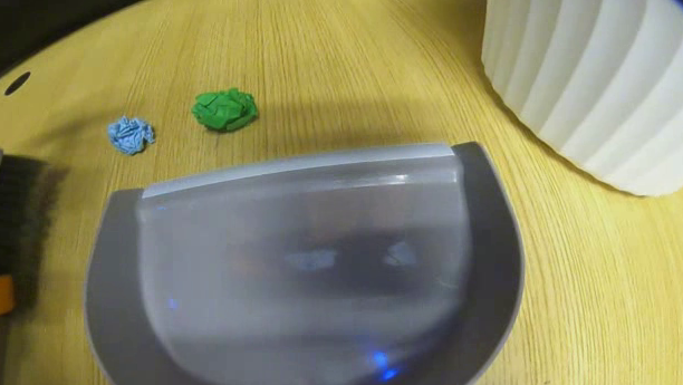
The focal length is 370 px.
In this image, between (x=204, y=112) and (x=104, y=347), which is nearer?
(x=104, y=347)

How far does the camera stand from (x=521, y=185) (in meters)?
0.20

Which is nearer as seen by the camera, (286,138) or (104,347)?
(104,347)

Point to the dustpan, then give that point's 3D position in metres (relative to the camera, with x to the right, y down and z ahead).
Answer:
(307, 284), at (-0.016, 0.049, 0.162)

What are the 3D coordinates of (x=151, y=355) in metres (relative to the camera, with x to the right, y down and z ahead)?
(-0.088, 0.084, 0.132)

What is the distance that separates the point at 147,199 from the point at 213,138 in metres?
0.07

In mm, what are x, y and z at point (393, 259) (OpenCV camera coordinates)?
(25, 35, 166)

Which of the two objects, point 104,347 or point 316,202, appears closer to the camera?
point 104,347

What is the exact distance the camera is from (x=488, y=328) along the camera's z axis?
0.408 feet

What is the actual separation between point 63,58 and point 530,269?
58.8 cm

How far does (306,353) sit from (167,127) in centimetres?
20.7

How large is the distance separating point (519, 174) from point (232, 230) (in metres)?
0.17

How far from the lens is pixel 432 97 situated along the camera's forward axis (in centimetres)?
23.8

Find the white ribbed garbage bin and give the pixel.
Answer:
(608, 83)

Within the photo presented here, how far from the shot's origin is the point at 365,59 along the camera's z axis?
0.873 feet

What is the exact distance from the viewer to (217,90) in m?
0.26

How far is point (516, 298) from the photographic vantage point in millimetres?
123

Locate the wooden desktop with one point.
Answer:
(642, 317)

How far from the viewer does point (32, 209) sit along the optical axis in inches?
8.67

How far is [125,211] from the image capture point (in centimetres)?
17.3
